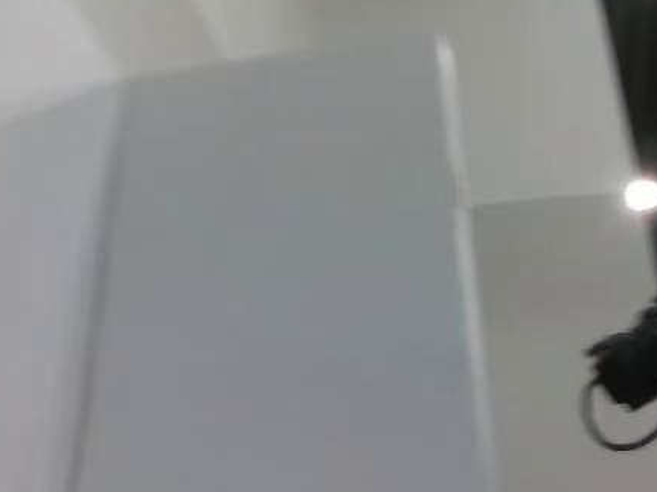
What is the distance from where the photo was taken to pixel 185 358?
871 millimetres

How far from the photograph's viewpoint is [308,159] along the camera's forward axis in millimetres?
958

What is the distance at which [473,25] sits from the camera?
225.0 centimetres

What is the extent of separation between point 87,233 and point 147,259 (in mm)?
65

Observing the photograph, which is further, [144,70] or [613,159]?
[613,159]

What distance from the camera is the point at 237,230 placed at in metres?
0.929

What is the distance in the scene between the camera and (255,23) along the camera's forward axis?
5.513ft

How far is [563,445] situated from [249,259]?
1034mm

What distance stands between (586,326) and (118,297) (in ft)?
3.880

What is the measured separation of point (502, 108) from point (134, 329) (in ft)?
4.656

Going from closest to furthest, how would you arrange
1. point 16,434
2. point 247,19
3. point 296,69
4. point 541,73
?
point 16,434 → point 296,69 → point 247,19 → point 541,73

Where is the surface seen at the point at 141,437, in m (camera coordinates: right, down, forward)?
(-0.168, 0.172, 0.841)

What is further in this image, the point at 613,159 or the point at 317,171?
the point at 613,159

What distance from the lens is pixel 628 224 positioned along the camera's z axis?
6.363 ft

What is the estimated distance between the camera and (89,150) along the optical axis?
3.138 ft

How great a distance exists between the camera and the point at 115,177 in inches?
38.67

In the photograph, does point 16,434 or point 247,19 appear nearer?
point 16,434

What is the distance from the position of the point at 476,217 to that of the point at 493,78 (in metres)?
0.372

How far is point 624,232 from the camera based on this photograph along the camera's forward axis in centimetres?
193.4

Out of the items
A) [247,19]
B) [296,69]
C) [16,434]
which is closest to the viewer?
[16,434]

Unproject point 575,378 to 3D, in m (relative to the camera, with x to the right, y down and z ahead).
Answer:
(0.471, 0.253, 1.800)

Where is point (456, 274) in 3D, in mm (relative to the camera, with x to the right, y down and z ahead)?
(119, 27, 867)

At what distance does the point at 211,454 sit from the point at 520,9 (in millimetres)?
1712
